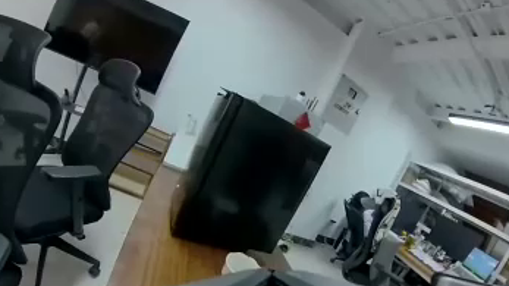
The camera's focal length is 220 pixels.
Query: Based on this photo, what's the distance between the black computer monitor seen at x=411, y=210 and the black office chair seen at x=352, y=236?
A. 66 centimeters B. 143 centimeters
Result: B
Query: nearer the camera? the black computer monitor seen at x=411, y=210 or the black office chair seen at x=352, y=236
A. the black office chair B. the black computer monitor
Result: A
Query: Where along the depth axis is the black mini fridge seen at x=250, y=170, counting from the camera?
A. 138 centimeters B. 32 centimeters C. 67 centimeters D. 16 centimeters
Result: C
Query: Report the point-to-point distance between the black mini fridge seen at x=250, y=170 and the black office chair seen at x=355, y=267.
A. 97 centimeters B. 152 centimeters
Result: B
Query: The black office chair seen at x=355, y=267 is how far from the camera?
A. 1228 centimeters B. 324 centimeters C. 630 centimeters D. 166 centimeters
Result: D
